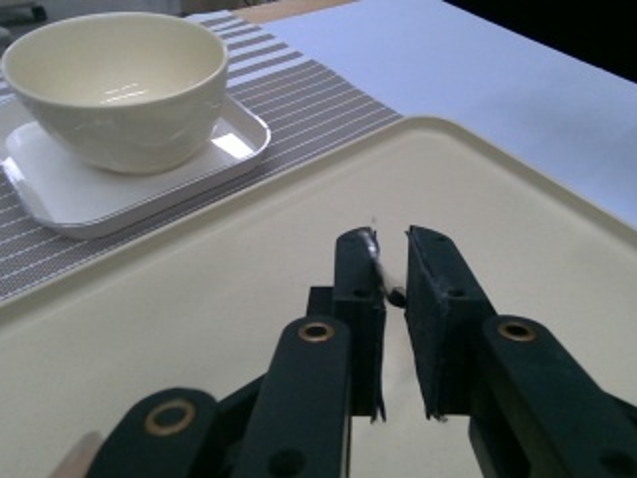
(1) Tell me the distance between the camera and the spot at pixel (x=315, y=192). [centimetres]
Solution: about 28.3 cm
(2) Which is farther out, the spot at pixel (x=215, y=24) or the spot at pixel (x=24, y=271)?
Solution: the spot at pixel (x=215, y=24)
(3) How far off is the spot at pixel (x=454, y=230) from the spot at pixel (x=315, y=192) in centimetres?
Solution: about 9.2 cm
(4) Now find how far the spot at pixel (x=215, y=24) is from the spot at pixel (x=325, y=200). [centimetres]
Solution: about 29.4 cm
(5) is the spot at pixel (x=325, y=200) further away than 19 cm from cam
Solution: yes
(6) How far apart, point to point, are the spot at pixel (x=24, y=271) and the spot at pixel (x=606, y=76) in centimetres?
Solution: about 53.7 cm
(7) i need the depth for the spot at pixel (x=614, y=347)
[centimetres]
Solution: about 21.3 cm
